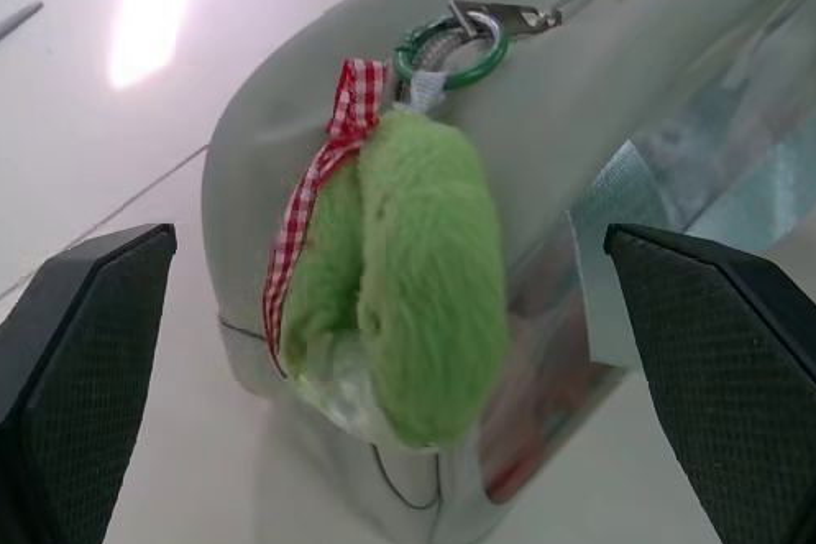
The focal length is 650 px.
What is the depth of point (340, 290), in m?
0.122
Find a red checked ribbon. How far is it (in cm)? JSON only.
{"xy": [360, 86], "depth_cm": 11.6}
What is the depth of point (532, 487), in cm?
21.1
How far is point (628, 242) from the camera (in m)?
0.098
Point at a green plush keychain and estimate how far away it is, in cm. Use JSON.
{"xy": [396, 275], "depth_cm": 8.8}
